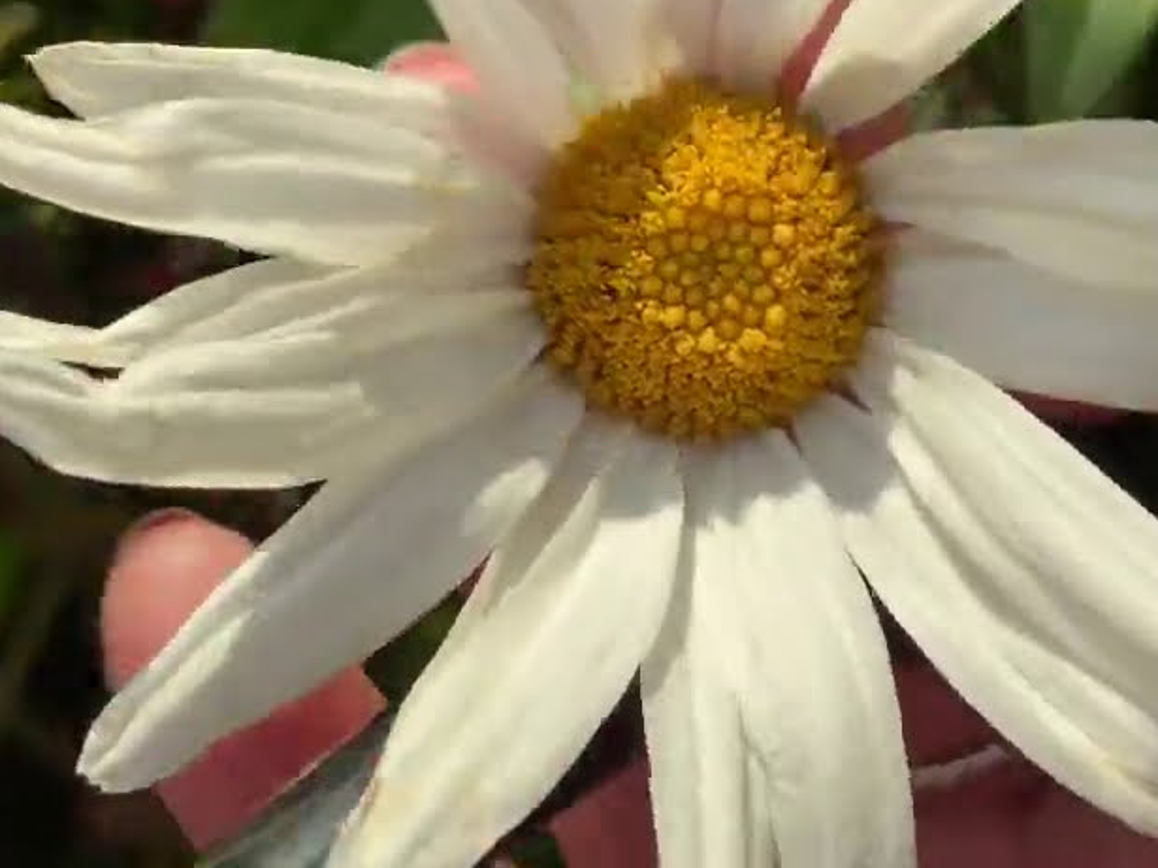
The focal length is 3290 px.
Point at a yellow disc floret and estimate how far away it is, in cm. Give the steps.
Position in the image: (703, 264)
Endpoints: (601, 113), (799, 407)
Span in pixels = sqrt((799 - 601)^2 + (407 - 113)^2) = 354 px
Real span: about 2.5 cm
Distance = focal length * real span / span in pixels = 3290 * 2.5 / 354 = 23.2 cm
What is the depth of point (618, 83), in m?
0.230
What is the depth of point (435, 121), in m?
0.222
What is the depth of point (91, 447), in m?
0.208
